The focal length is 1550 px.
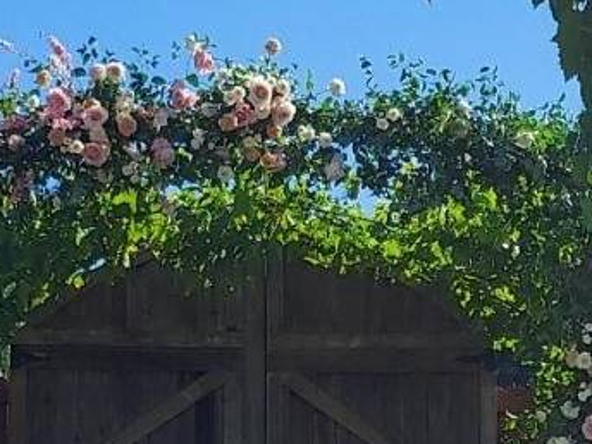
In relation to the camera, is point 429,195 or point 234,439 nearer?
point 429,195

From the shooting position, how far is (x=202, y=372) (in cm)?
695

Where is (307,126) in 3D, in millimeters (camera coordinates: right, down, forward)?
(43, -367, 5972)

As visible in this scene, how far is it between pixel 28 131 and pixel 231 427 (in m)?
1.81

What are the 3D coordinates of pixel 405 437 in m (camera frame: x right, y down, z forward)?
(0.49, 0.97, 7.01)

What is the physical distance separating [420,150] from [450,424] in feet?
5.46

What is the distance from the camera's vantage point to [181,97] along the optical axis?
19.3 feet

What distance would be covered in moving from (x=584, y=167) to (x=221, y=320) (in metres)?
3.55

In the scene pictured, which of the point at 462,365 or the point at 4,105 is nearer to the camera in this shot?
the point at 4,105

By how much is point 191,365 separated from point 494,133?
192 centimetres

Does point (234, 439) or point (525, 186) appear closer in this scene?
point (525, 186)

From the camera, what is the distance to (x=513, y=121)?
19.2 ft

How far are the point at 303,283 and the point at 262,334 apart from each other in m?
0.30

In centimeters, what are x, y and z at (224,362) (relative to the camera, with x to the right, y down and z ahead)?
(-32, 63, 695)

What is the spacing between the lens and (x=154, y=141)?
19.3ft

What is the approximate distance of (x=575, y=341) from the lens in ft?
18.8

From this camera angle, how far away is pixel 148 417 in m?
6.92

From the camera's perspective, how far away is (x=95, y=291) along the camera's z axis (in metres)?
6.92

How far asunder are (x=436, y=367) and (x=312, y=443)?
0.65 m

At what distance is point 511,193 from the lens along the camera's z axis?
5.83 meters

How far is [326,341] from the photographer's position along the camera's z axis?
6.96 m
